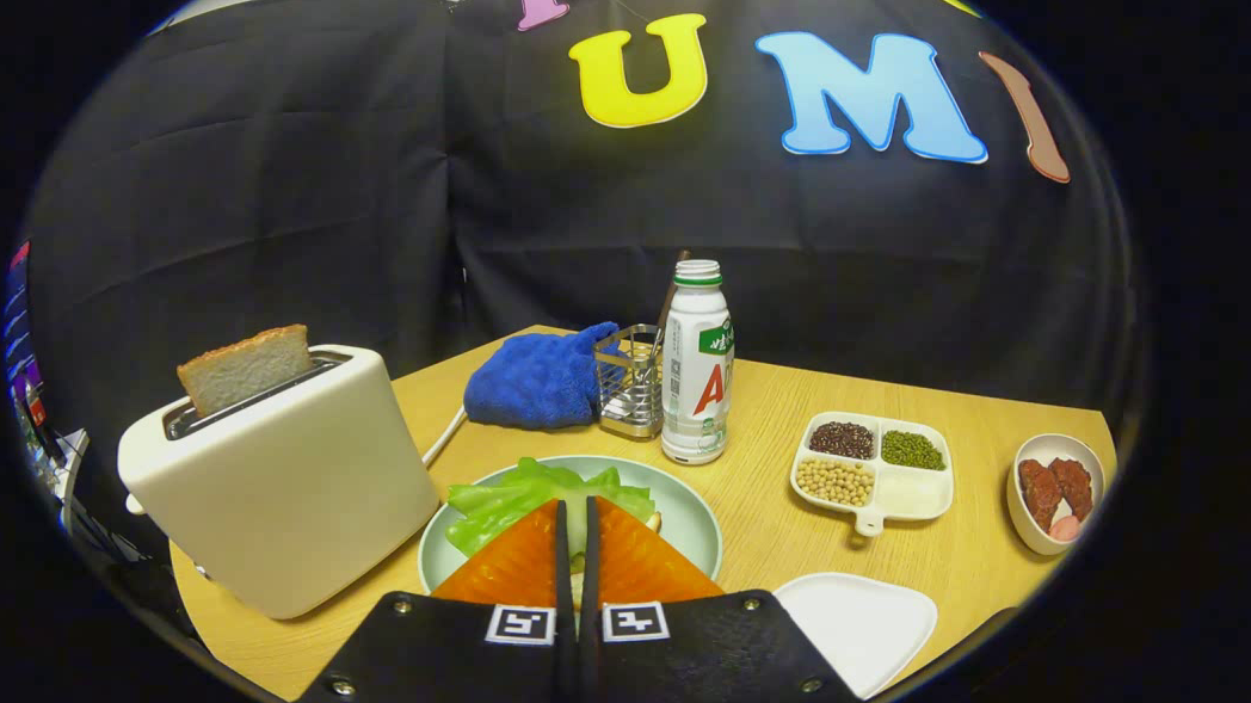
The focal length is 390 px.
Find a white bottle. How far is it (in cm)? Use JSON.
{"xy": [698, 327], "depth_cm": 29.9}
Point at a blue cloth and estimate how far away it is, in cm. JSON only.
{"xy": [529, 389], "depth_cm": 44.0}
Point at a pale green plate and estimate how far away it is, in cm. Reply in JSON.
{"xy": [689, 524], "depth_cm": 24.7}
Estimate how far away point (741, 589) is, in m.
0.197
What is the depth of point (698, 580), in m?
0.081
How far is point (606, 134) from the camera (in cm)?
67.7
